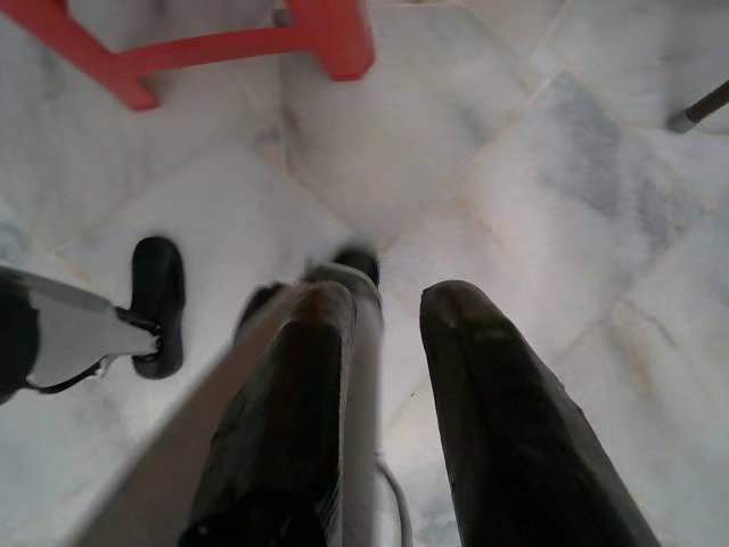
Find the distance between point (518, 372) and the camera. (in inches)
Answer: 2.5 inches.
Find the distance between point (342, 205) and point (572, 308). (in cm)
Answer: It comes to 34.1 centimeters.
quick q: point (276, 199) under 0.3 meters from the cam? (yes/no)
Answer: no
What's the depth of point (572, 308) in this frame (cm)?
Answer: Its depth is about 61.8 centimeters.
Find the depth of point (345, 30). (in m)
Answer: I'd estimate 0.491 meters.
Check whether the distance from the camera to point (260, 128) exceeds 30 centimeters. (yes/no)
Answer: yes
